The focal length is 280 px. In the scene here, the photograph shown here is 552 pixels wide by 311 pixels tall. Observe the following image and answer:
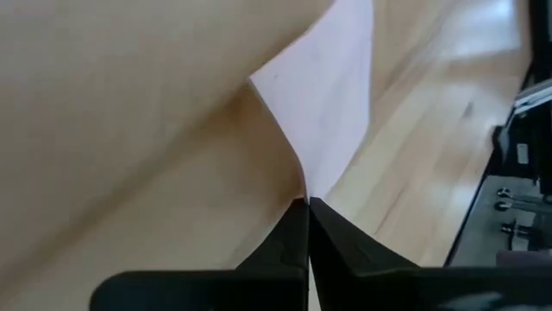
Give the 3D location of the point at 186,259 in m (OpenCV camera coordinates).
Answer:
(-0.033, 0.037, 0.101)

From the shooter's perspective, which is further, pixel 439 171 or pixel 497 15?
pixel 497 15

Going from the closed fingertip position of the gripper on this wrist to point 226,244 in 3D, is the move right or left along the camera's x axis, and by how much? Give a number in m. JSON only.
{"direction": "left", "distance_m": 0.031}

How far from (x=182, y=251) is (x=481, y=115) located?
0.319 meters

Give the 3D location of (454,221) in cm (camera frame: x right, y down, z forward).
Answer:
(16.7, 6.0, 26.1)

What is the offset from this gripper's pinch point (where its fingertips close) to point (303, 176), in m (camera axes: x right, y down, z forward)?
(0.001, -0.011, 0.014)

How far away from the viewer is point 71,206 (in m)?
0.078

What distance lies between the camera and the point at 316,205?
0.320 feet

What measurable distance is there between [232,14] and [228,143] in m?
0.049

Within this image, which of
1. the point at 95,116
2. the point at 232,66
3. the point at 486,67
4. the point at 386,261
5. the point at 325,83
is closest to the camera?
the point at 386,261

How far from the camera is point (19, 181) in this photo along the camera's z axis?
0.233ft

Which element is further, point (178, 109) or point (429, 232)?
point (429, 232)

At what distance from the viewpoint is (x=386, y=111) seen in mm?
174

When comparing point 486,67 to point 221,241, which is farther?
point 486,67

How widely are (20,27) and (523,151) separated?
662mm

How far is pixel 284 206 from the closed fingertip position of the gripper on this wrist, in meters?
0.020

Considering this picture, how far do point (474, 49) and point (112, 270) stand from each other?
0.325m

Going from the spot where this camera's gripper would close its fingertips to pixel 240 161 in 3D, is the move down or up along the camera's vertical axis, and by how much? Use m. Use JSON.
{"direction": "up", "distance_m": 0.018}

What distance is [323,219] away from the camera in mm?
84

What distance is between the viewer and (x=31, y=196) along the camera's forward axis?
7.3cm

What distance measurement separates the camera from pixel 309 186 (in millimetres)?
126

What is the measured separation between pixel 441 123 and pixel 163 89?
0.217 meters

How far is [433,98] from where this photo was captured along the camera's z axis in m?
0.213

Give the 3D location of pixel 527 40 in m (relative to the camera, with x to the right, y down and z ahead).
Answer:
(0.341, -0.161, 0.378)

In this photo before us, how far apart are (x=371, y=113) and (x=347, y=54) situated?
0.042m

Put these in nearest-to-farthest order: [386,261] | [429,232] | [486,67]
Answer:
[386,261] < [429,232] < [486,67]

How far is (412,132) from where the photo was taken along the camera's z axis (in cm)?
19.7
